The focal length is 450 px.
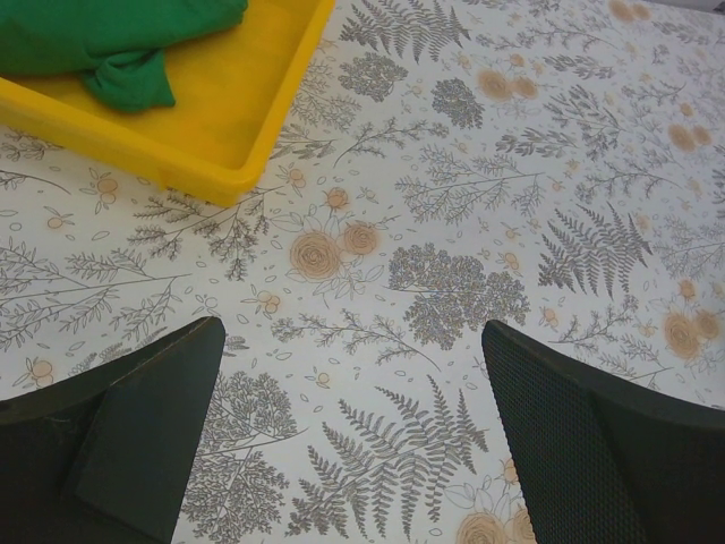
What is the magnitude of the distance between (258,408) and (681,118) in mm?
609

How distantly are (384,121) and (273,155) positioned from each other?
113mm

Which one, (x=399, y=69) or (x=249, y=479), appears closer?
(x=249, y=479)

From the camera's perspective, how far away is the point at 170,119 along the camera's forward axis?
1.128 ft

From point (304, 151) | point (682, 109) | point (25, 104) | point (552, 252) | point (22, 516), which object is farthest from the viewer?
point (682, 109)

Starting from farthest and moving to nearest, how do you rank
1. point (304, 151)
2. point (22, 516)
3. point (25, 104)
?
1. point (304, 151)
2. point (25, 104)
3. point (22, 516)

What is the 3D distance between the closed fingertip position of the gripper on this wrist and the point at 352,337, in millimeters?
182

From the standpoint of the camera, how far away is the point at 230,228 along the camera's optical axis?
1.083ft

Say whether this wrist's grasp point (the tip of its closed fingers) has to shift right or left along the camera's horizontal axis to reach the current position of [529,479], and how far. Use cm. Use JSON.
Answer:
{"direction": "right", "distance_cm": 4.5}

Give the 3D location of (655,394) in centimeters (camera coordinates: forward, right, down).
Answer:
(8.4, 5.8, 2.3)

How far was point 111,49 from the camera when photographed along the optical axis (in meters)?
0.313

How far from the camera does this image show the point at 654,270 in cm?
44.6

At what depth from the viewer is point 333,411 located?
1.008 ft

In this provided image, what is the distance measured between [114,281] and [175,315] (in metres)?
0.045

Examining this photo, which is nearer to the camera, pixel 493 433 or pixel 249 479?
pixel 249 479

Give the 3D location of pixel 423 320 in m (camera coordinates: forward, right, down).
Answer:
(0.351, 0.055, 0.035)

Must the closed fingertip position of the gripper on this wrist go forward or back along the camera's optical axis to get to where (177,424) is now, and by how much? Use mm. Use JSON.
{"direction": "back", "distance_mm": 35}

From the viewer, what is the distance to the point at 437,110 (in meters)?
0.432

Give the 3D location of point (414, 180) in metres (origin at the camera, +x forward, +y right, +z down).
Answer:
(0.394, 0.054, -0.085)

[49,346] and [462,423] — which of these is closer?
[49,346]

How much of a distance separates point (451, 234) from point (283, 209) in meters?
0.146

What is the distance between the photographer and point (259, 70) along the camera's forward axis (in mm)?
383

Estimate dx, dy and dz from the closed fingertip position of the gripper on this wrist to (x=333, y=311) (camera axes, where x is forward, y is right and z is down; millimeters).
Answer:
(183, -14, 8)

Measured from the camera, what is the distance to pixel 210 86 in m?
0.364

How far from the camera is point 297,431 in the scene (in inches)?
11.65

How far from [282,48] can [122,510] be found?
0.400 metres
